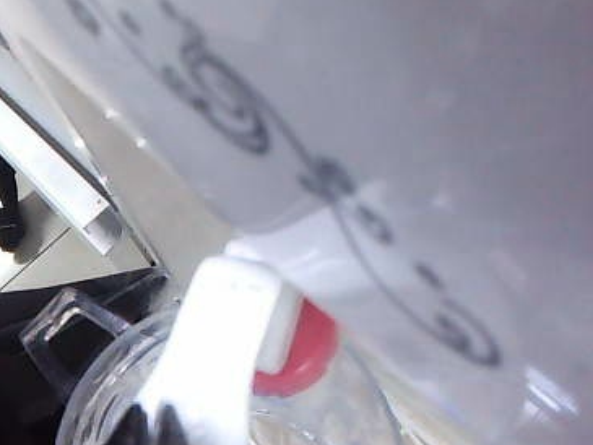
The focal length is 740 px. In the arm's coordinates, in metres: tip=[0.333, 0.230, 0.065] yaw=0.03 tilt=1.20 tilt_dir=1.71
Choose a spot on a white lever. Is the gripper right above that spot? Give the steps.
White lever: at (213, 358)
Spot straight below the gripper: (150, 413)
Error right in the image ≈ 0.008 m
Error up in the image ≈ 0.007 m
Image right, in the arm's axes = (cos(yaw), sin(yaw)) = (cos(0.03), sin(0.03)) = (1.000, 0.030)
Image up, in the arm's axes = (-sin(yaw), cos(yaw)) = (-0.030, 1.000)
Move = error right × image right + error up × image up = 0.008 × (1.000, 0.030) + 0.007 × (-0.030, 1.000) = (0.008, 0.007) m
Target = tip + move = (0.333, 0.230) + (0.008, 0.007) = (0.341, 0.237) m
Length of the move = √(0.008² + 0.007²) = 0.011 m
Lined up (within 0.02 m)? 0.011 < 0.02, so yes
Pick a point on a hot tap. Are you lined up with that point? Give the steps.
Hot tap: at (301, 348)
Spot straight below the gripper: (150, 413)
Error right in the image ≈ 0.016 m
Error up in the image ≈ 0.019 m
Image right, in the arm's axes = (cos(yaw), sin(yaw)) = (cos(0.03), sin(0.03)) = (1.000, 0.030)
Image up, in the arm's axes = (-sin(yaw), cos(yaw)) = (-0.030, 1.000)
Move = error right × image right + error up × image up = 0.016 × (1.000, 0.030) + 0.019 × (-0.030, 1.000) = (0.015, 0.019) m
Target = tip + move = (0.333, 0.230) + (0.015, 0.019) = (0.348, 0.249) m
Length of the move = √(0.015² + 0.019²) = 0.024 m
Lined up (within 0.02 m)? 0.024 ≥ 0.02, so no
